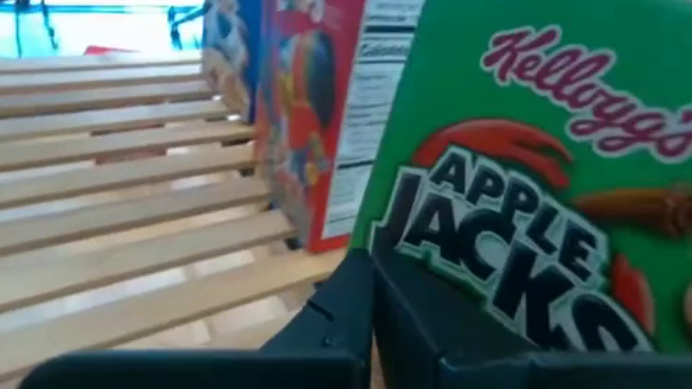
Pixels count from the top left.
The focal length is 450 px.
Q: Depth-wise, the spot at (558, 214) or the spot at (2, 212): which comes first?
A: the spot at (558, 214)
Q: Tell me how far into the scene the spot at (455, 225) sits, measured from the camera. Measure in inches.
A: 3.5 inches
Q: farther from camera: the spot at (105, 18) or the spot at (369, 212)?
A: the spot at (105, 18)
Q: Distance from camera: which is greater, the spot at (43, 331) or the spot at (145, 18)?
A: the spot at (145, 18)
